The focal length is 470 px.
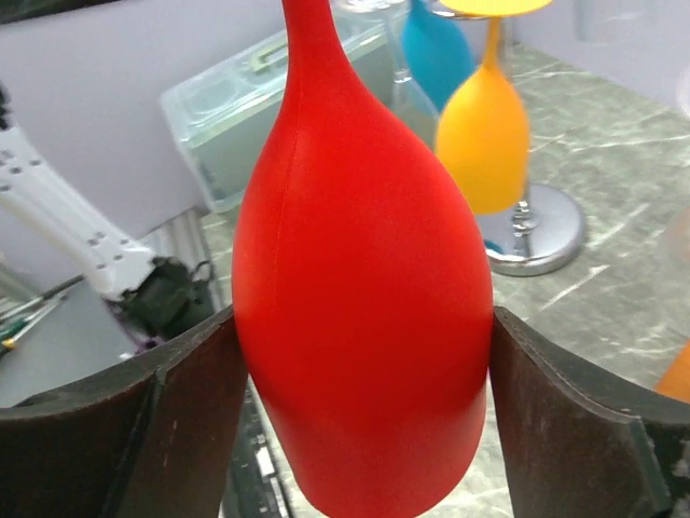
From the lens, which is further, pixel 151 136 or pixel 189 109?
pixel 151 136

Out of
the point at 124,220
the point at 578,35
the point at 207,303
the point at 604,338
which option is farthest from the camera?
the point at 124,220

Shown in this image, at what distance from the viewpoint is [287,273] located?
99mm

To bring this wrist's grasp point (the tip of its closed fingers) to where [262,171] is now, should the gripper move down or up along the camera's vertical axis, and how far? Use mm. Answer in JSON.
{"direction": "up", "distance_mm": 37}

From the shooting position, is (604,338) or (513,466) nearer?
(513,466)

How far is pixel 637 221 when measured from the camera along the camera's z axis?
1.772 ft

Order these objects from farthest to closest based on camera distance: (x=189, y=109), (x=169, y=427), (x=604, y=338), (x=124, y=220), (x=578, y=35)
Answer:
(x=124, y=220), (x=578, y=35), (x=189, y=109), (x=604, y=338), (x=169, y=427)

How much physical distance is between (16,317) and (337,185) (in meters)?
0.919

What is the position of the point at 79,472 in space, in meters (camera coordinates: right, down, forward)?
(-0.037, 0.030, 0.068)

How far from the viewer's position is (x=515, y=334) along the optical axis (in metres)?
0.114

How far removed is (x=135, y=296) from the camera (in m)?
0.542

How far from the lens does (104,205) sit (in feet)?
2.672

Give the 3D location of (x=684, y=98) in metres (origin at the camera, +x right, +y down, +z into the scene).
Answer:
(0.155, -0.073, 0.198)

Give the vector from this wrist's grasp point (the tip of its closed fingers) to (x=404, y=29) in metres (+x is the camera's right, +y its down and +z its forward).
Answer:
(0.056, -0.261, 0.340)

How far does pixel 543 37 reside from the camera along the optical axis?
0.829 meters

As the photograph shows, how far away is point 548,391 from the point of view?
0.087 metres

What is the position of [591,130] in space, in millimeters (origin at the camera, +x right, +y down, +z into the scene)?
(370, -193, 667)

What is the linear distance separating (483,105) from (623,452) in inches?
12.79

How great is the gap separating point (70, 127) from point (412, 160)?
0.767 metres

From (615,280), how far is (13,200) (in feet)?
2.044

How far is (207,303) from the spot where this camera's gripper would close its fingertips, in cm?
58.2

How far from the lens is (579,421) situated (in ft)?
0.238

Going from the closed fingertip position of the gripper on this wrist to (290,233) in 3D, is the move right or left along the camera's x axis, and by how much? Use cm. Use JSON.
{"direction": "left", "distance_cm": 1.9}

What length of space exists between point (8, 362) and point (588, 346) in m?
0.834

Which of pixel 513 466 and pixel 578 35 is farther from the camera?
pixel 578 35

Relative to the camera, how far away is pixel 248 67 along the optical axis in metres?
0.672

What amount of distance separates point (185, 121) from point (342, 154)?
586mm
